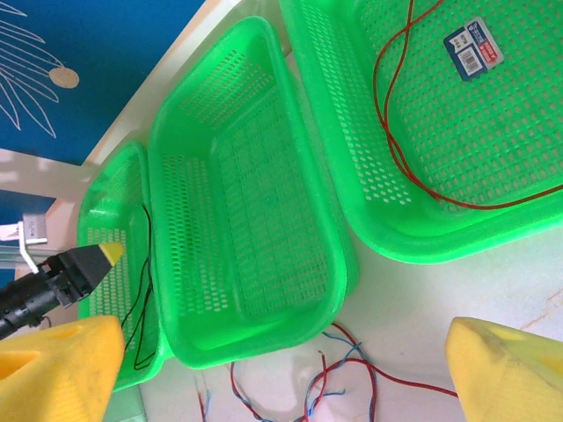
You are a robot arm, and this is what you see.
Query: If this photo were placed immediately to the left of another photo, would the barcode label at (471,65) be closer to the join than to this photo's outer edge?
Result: Yes
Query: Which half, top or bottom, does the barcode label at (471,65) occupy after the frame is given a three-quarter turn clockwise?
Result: Top
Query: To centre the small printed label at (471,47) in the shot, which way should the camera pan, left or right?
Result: Right
